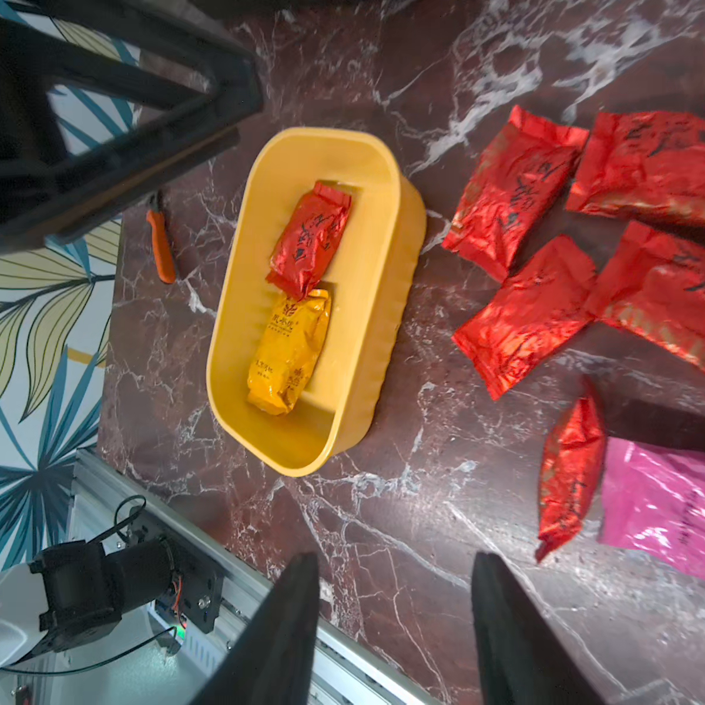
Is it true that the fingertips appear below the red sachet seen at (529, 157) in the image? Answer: yes
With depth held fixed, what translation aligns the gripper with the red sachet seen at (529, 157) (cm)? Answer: right by 8.7 / up by 7.5
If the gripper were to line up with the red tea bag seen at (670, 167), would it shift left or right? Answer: right
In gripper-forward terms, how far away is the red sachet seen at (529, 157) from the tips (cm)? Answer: 22.1
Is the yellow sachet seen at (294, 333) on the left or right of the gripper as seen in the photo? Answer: left
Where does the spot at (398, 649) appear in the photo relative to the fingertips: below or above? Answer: below
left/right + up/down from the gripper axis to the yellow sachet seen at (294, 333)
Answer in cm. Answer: left by 8.9 / down by 5.9
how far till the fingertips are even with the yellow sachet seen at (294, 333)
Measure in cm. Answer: 25.4
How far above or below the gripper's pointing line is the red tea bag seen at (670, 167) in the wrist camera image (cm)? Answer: up by 7.3
